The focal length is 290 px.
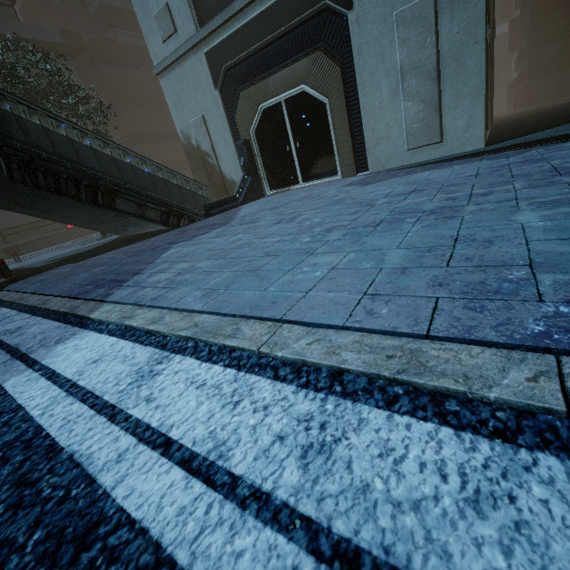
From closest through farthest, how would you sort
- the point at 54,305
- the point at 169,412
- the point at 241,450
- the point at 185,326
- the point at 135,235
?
the point at 241,450, the point at 169,412, the point at 185,326, the point at 54,305, the point at 135,235

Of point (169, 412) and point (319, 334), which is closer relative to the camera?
point (169, 412)

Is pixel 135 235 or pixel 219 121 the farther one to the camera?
pixel 219 121

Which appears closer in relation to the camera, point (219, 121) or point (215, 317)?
point (215, 317)

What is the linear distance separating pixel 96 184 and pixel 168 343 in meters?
6.92

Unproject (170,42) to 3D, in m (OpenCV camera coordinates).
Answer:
(-4.67, -9.93, 11.66)

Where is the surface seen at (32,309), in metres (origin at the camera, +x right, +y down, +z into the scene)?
(-3.64, 0.36, 4.11)

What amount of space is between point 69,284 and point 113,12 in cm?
3565

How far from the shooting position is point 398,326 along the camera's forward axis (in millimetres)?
1408

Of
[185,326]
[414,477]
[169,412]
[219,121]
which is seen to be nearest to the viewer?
[414,477]

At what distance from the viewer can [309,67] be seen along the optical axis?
933cm

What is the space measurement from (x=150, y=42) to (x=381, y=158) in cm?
1124

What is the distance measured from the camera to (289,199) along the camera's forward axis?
8449mm

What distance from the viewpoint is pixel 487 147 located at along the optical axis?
25.0ft

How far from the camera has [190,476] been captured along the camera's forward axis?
1.00m

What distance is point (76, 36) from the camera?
23.0 meters

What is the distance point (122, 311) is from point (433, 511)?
2900 millimetres

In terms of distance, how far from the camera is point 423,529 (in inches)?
27.9

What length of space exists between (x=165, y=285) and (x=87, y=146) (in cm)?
643

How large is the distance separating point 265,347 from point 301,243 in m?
1.96

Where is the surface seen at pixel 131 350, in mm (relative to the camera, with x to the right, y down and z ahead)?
(-1130, 480, 2103)

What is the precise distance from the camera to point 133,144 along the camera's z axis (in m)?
28.6

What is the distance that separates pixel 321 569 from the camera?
689mm
